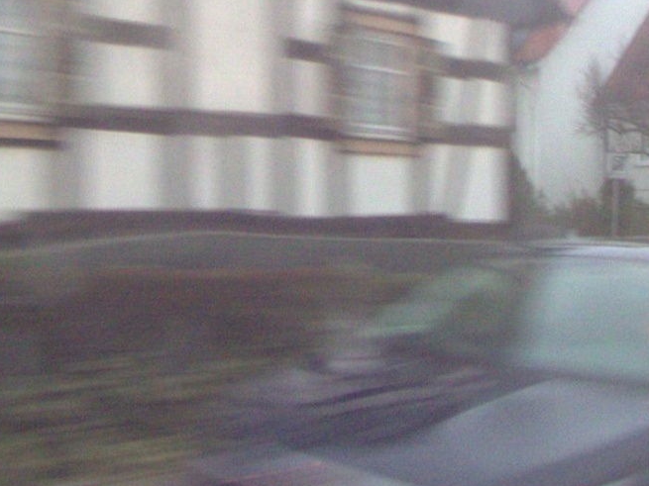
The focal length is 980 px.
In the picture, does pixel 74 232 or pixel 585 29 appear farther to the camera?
pixel 585 29

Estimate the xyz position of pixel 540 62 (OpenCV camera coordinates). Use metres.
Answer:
(7.95, -6.46, 37.59)

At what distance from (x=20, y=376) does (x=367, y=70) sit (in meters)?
5.87

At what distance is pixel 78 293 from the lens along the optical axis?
5.39 meters

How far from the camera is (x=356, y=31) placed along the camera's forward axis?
30.7ft

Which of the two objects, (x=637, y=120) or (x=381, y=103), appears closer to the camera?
(x=381, y=103)

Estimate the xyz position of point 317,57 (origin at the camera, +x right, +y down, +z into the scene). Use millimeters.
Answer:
(-77, -1671, 9226)

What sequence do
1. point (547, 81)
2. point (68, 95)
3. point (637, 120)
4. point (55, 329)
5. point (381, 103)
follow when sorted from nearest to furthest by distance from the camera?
point (55, 329) → point (68, 95) → point (381, 103) → point (637, 120) → point (547, 81)

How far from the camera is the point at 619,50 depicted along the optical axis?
4042cm

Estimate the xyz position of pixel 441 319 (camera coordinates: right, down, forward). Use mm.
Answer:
(514, 330, 4493)

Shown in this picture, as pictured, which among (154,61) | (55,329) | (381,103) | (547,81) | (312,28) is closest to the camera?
(55,329)

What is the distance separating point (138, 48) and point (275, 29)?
1.47 metres

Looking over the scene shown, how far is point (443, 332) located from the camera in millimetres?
4444

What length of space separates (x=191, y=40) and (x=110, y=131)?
3.65 ft

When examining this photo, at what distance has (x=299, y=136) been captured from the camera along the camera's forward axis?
9.19 meters

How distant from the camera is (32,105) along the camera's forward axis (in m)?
7.43

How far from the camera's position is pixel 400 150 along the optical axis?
10.0 meters

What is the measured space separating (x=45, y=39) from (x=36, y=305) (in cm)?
296

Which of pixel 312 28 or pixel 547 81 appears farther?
pixel 547 81

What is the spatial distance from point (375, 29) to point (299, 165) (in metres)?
1.62

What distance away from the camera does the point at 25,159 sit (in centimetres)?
740

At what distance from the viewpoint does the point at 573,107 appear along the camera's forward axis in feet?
127

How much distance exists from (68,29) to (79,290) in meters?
2.89
